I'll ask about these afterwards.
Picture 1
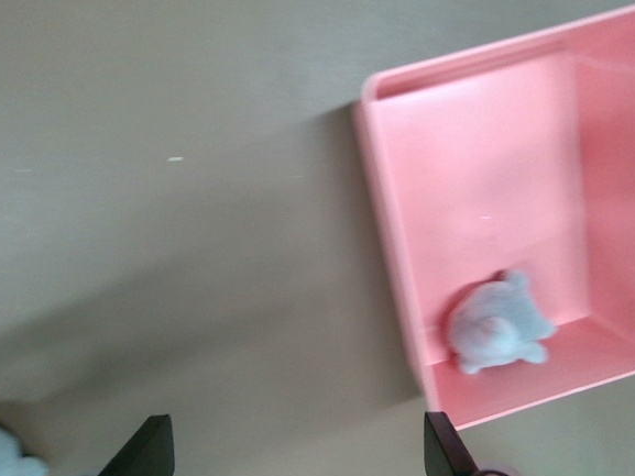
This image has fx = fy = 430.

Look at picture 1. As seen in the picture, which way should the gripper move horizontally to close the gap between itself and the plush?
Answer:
right
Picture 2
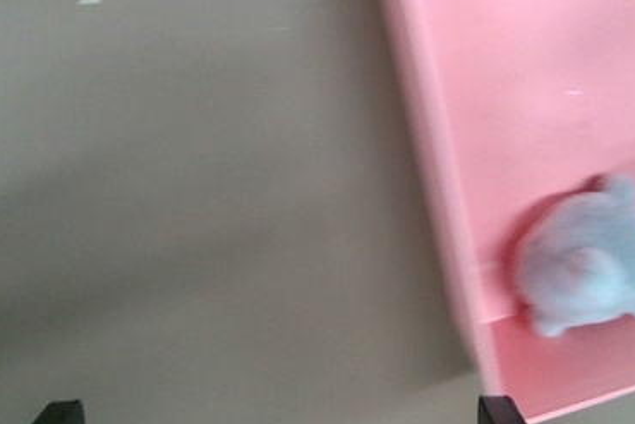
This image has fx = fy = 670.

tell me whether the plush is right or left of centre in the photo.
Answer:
right
